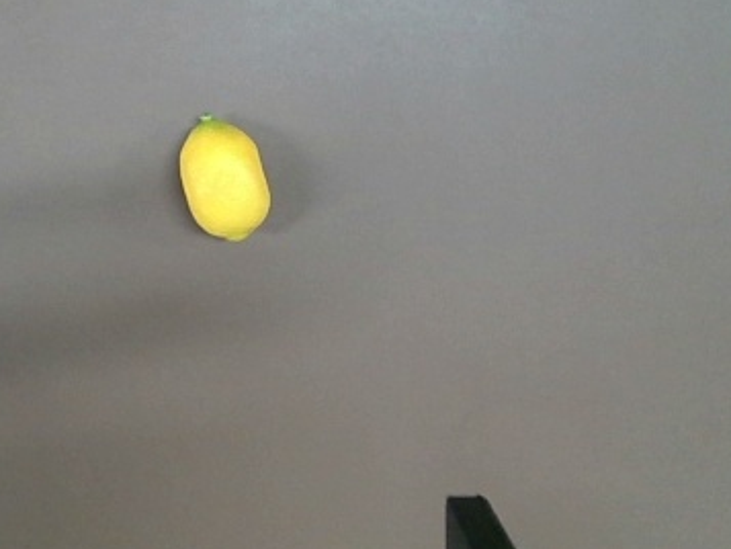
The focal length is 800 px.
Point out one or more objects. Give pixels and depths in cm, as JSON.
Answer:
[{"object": "lemon", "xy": [222, 179], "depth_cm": 53.9}]

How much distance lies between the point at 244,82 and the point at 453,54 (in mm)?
157

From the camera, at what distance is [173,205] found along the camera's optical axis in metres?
0.596

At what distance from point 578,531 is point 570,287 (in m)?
0.218

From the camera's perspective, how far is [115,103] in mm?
570

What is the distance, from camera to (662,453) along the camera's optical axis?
70.4cm

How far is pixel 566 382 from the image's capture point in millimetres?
676

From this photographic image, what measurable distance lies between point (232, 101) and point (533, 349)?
12.25 inches

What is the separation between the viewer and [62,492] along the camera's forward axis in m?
0.650

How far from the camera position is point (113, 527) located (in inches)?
26.14

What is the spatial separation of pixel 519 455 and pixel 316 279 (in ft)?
0.750

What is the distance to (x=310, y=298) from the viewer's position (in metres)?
0.630

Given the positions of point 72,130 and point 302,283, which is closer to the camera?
point 72,130

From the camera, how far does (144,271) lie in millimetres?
608

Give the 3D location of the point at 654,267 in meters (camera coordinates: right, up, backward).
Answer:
(0.225, 0.007, -0.657)

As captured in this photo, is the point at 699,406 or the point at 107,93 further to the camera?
the point at 699,406

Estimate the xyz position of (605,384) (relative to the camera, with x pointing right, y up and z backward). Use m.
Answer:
(0.193, -0.088, -0.680)

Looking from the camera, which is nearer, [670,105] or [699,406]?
[670,105]
